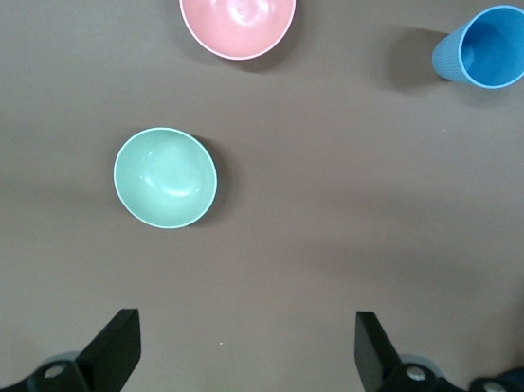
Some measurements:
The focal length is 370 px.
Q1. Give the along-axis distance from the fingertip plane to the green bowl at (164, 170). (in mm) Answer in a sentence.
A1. For the fingertips to be even with the green bowl at (164, 170), the arm must advance 370 mm.

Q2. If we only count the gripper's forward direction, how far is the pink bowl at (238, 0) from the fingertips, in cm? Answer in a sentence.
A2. The remaining forward travel before the fingers are even with the pink bowl at (238, 0) is 33.6 cm.

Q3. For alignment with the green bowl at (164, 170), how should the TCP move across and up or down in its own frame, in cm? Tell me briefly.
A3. The gripper should go 14.5 cm left and 3.9 cm up.

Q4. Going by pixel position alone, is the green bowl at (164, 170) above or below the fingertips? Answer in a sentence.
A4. The green bowl at (164, 170) appears above the fingertips in the picture.

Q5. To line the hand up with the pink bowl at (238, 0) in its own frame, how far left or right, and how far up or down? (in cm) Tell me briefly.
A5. Move 3.3 cm left and 26.1 cm up.

